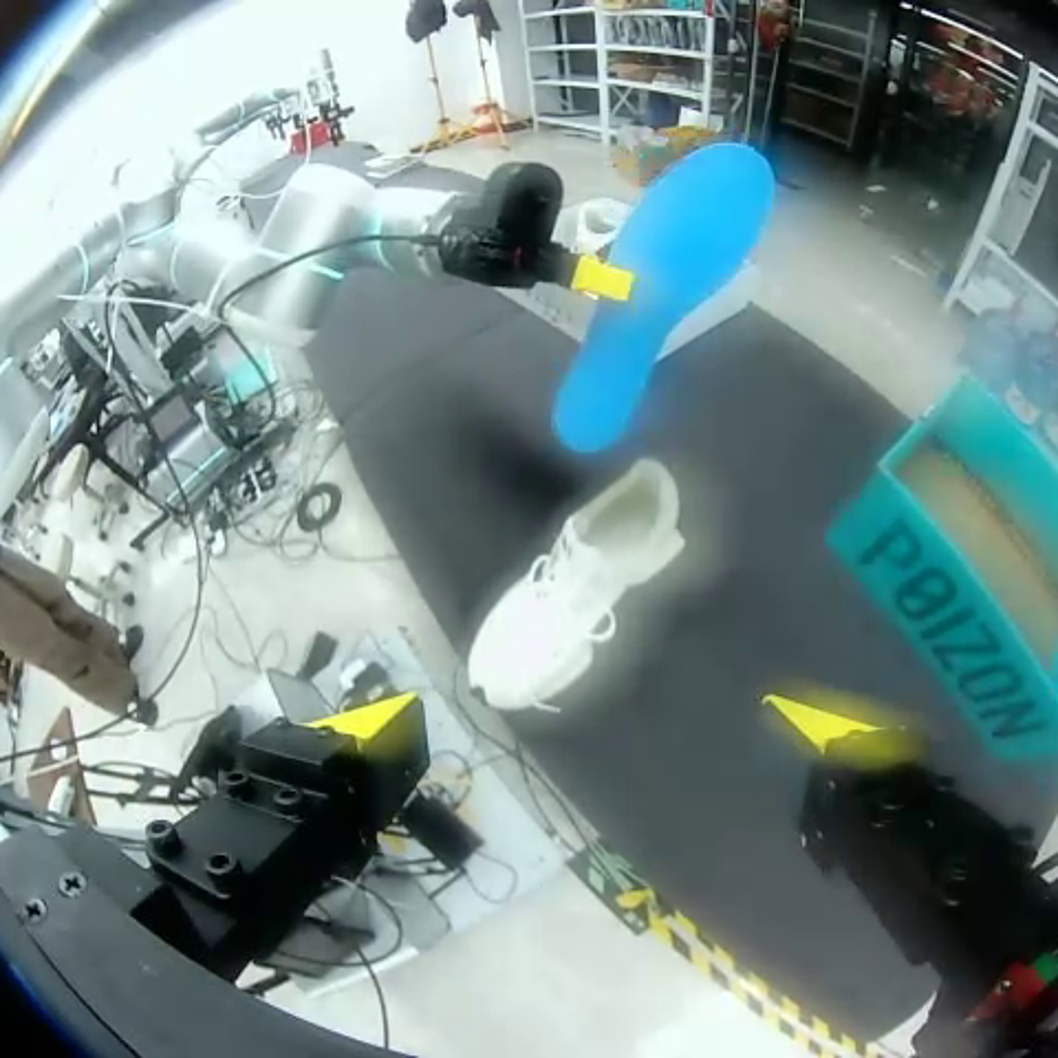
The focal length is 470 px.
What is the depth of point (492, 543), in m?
0.537
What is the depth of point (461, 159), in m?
3.213
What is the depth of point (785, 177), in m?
2.837
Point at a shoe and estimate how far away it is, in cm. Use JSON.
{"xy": [571, 583], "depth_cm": 40.2}
